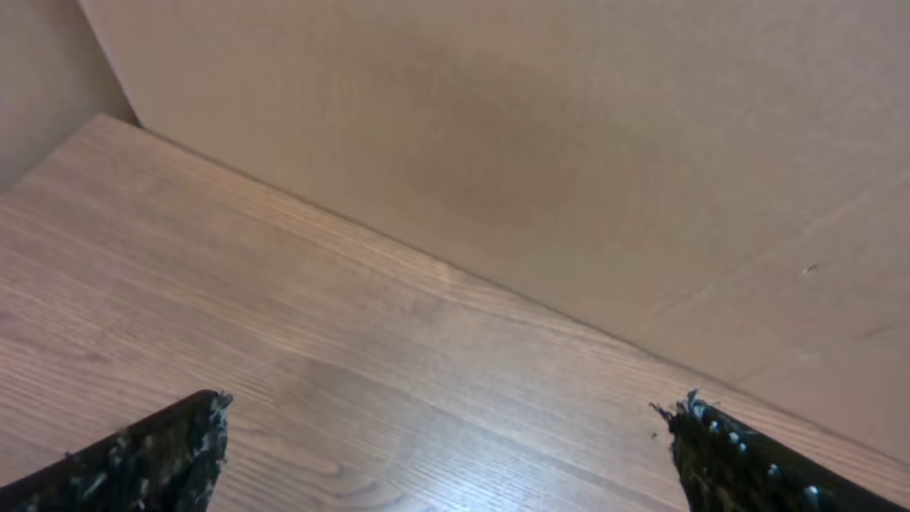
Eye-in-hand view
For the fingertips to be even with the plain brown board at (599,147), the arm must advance 292 mm.
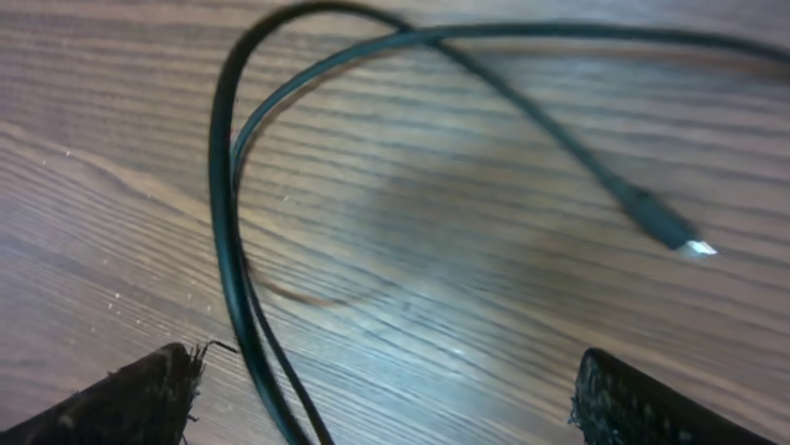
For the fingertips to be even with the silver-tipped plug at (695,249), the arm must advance 70 mm.
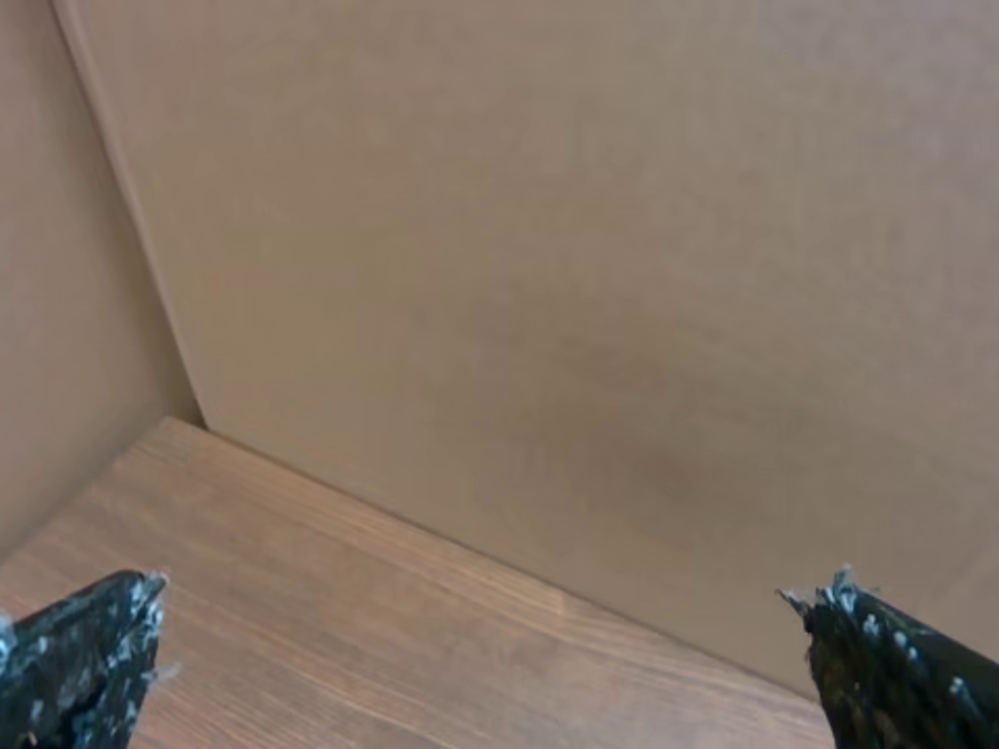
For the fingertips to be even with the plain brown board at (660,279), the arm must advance 302 mm.
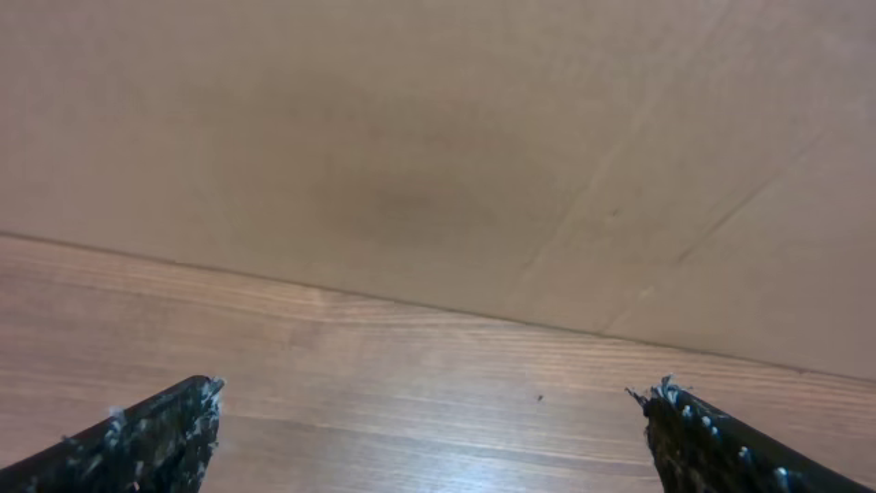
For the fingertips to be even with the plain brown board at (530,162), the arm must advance 295 mm.
